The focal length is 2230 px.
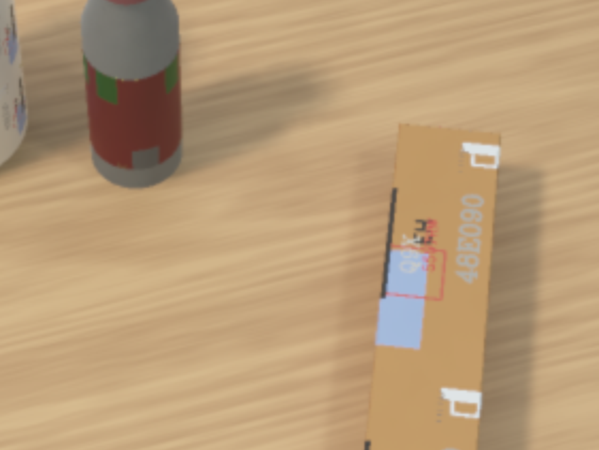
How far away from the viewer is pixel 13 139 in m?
1.04

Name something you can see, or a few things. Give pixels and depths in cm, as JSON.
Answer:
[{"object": "box", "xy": [431, 342], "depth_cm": 95.0}, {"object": "bottle", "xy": [133, 65], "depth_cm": 96.6}]

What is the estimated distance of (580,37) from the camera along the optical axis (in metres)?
1.10

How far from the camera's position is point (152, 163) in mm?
1027

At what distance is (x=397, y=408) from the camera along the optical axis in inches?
36.68

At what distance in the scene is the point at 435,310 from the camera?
0.96 meters

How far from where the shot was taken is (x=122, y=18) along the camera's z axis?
3.116ft

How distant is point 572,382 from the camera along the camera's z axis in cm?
98.8
